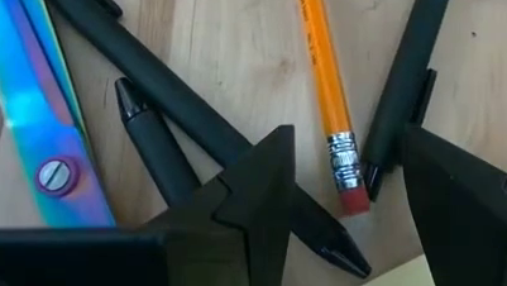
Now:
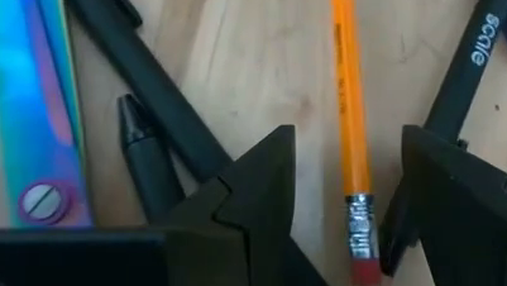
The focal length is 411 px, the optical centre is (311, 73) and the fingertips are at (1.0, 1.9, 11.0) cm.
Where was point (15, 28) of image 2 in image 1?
[8, 34]
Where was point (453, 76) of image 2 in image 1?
[418, 10]
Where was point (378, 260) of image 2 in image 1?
[365, 188]
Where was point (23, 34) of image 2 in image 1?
[15, 38]
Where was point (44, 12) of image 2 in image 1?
[31, 16]
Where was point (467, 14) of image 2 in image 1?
out of view
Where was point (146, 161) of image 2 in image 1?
[145, 131]
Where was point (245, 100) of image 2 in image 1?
[228, 69]
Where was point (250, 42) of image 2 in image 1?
[224, 16]
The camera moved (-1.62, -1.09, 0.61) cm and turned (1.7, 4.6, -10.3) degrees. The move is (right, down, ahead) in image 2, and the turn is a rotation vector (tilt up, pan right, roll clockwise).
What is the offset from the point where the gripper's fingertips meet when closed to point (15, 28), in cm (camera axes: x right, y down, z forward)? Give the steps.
Same point in image 1: (8, 34)
Lens distortion: small
Corrected for the turn = (8, 34) rotated by (-1.7, -4.6, 10.3) degrees = (-33, -16)
Shift in x = -33 - 15 = -48 px
Pixels from centre = -33 - 311 = -344 px
Depth = (focal length * move right - pixels from centre * move ahead) / shift = (411 * (-1.62) - (-344) * 0.61) / (-48) = (-665.82 - (-209.84)) / (-48) = -455.98 / (-48) = 9.5 cm
Right of the camera = (x - centre x) * depth / focal length = (15 - 311) * 9.5 / 411 = -6.8 cm
Down from the camera = (y - centre y) * depth / focal length = (28 - 73) * 9.5 / 411 = -1.0 cm
From the fingertips = (right, down, depth) - fingertips = (-6.8, -1.0, 9.5) - (1.0, 1.9, 11.0) = (-7.8, -2.9, -1.5) cm
Would the fingertips close on that exact spot? no
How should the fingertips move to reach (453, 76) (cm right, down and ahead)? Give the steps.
Same point in image 1: (418, 10)
Lens distortion: small
Corrected for the turn = (418, 10) rotated by (-1.7, -4.6, 10.3) degrees = (391, 40)
Shift in x = 391 - 453 = -62 px
Pixels from centre = 391 - 311 = 80 px
Depth = (focal length * move right - pixels from centre * move ahead) / shift = (411 * (-1.62) - 80 * 0.61) / (-62) = (-665.82 - 48.8) / (-62) = -714.62 / (-62) = 11.5 cm
Right of the camera = (x - centre x) * depth / focal length = (453 - 311) * 11.5 / 411 = 4.0 cm
Down from the camera = (y - centre y) * depth / focal length = (76 - 73) * 11.5 / 411 = 0.1 cm
From the fingertips = (right, down, depth) - fingertips = (4.0, 0.1, 11.5) - (1.0, 1.9, 11.0) = (3.0, -1.8, 0.5) cm
Would the fingertips close on that exact spot? maybe
